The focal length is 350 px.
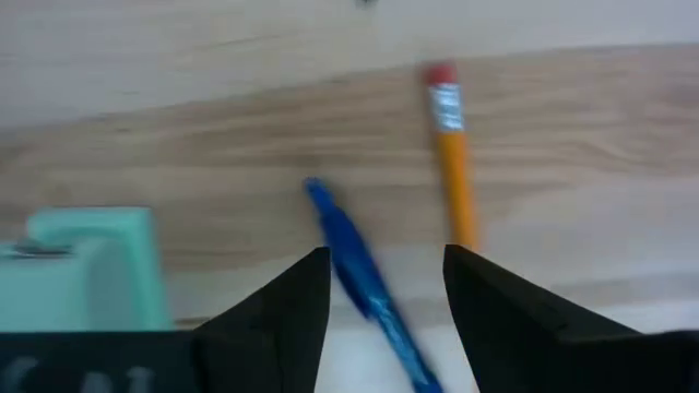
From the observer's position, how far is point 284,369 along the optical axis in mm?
61

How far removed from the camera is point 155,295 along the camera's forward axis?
0.123 meters

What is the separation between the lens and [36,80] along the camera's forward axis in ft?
0.326

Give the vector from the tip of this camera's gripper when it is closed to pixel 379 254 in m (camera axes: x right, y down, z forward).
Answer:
(0.000, 0.001, 0.023)

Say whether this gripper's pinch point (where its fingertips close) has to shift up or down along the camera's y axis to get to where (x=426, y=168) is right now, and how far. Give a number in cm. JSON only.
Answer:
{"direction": "up", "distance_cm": 3.0}

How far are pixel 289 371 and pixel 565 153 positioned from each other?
115mm

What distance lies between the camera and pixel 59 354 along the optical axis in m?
0.035

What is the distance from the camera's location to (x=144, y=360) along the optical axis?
36 mm

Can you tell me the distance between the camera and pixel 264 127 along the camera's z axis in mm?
110

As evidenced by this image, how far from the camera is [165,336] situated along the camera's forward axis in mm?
35

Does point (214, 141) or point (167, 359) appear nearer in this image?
point (167, 359)

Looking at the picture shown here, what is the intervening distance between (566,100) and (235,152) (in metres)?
0.110

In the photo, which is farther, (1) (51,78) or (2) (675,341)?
(1) (51,78)

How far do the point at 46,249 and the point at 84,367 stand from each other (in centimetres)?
9.9

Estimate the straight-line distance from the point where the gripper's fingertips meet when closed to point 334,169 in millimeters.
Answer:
34

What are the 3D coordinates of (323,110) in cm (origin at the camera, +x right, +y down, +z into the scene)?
(-0.9, -2.8, 11.0)

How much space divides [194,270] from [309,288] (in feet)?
0.231

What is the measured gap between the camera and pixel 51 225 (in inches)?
4.38

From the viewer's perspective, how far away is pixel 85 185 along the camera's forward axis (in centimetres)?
11.2

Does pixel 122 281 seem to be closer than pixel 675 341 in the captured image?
No

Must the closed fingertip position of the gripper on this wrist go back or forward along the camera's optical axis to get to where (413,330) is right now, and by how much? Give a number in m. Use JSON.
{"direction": "forward", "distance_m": 0.038}

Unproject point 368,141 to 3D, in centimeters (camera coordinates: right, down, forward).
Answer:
(0.5, -1.9, 11.5)

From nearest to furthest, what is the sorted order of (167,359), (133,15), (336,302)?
(167,359) → (133,15) → (336,302)

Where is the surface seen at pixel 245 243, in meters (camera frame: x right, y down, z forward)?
(-0.038, 0.016, 0.125)

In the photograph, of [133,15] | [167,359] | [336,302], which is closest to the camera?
[167,359]

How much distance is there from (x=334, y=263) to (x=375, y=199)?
0.027 m

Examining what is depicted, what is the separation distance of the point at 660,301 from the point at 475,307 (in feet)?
0.433
